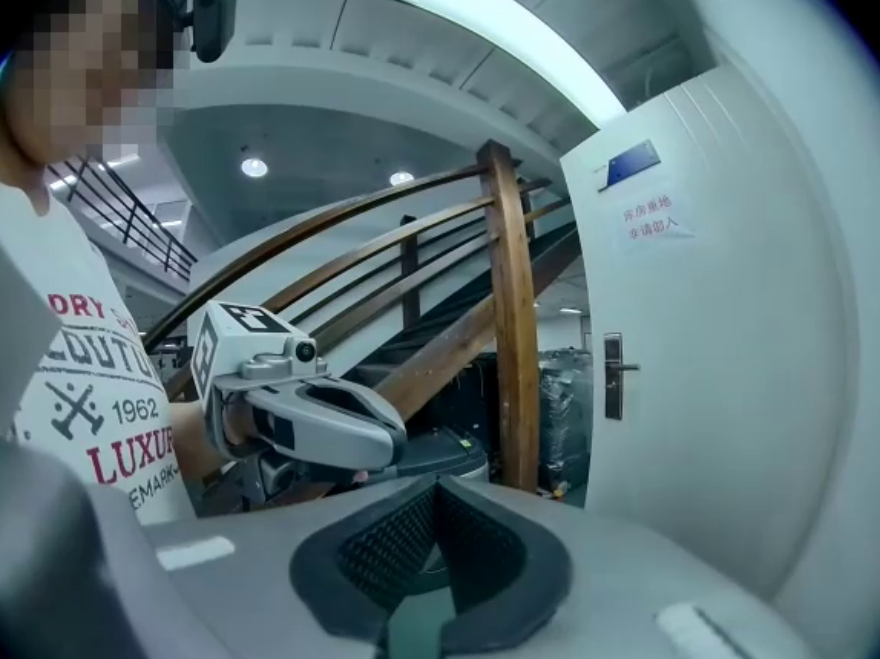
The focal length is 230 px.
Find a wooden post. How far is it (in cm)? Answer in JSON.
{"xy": [503, 216], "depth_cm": 110.3}
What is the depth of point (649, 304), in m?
0.67
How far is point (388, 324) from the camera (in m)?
2.38
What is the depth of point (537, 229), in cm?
302.5
